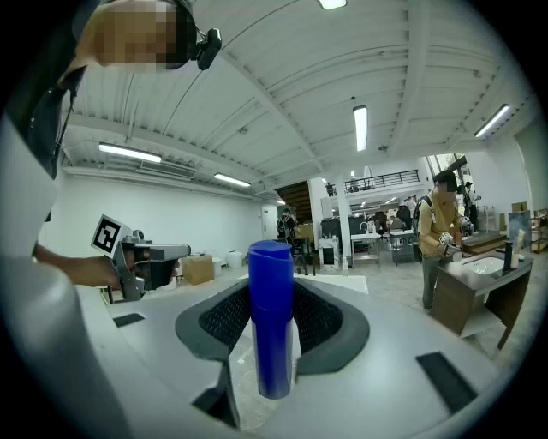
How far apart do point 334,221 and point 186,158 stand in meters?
4.157

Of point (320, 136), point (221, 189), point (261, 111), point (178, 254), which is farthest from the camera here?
point (221, 189)

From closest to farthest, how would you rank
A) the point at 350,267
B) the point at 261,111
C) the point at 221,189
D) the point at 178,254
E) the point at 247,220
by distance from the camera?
the point at 178,254 → the point at 261,111 → the point at 350,267 → the point at 221,189 → the point at 247,220

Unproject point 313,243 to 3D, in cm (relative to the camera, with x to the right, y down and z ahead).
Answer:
(122.1, 84.3, 390.5)

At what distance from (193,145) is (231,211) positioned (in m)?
2.818

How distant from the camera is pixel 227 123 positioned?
1.743m

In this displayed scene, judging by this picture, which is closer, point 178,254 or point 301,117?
point 178,254

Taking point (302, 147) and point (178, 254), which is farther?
point (302, 147)

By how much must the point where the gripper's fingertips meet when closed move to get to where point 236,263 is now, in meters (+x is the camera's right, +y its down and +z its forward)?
(-1.244, 1.478, 3.904)

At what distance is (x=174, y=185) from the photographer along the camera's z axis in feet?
9.082

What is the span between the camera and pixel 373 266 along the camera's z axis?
265.9 centimetres

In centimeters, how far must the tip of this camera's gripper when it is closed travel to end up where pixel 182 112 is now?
235.4

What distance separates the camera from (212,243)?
12.725ft

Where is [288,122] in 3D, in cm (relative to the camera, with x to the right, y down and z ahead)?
(21.4, -143.8, 169.6)

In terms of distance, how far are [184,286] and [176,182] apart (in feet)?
8.379

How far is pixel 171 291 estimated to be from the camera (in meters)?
2.139

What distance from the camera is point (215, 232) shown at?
401.6cm

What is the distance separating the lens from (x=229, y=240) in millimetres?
4447

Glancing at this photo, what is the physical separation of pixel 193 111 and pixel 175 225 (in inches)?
112.31

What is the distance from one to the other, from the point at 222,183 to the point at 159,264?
14.607ft

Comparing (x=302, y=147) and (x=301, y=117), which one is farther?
(x=302, y=147)

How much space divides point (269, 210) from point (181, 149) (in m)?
4.422

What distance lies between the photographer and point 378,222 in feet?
12.404

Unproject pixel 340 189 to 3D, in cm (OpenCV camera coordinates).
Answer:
(182.4, -75.5, 333.2)

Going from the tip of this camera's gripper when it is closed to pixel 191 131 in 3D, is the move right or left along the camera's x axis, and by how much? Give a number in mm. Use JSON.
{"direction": "left", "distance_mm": 1407}

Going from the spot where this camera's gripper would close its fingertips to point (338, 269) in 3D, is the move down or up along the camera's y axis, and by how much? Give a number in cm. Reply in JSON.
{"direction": "down", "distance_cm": 123.4}

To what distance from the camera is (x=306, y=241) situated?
11.948ft
